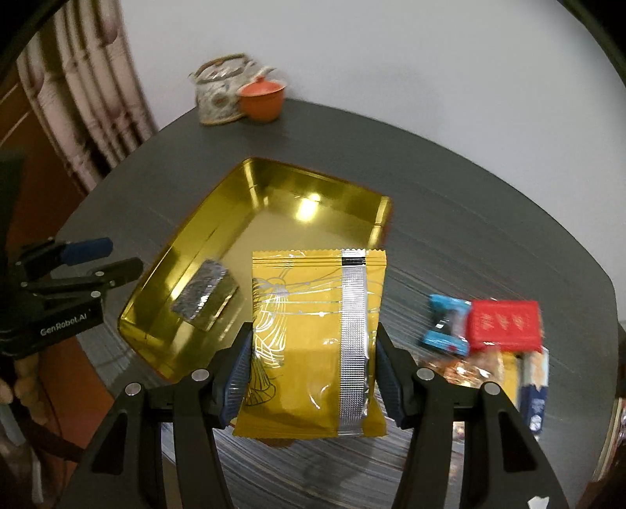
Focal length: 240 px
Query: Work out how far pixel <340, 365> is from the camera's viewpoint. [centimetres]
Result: 10.0
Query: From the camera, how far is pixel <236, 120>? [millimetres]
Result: 402
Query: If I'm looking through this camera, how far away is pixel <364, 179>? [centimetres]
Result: 30.9
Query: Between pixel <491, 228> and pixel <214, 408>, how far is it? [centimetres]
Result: 36.9
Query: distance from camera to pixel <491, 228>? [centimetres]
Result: 27.4
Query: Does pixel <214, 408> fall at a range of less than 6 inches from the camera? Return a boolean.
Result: true
